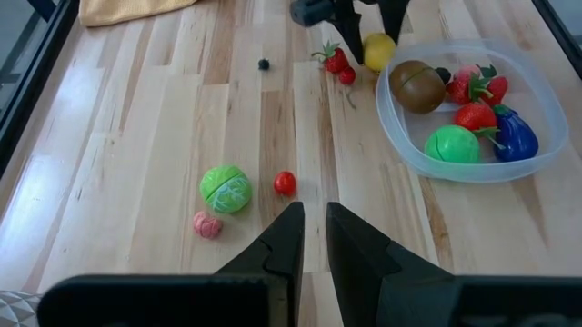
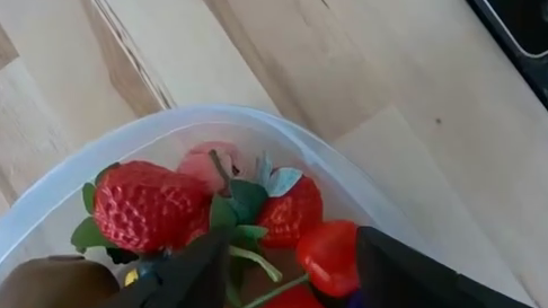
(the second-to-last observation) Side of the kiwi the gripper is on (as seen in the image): left
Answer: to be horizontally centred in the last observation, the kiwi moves right.
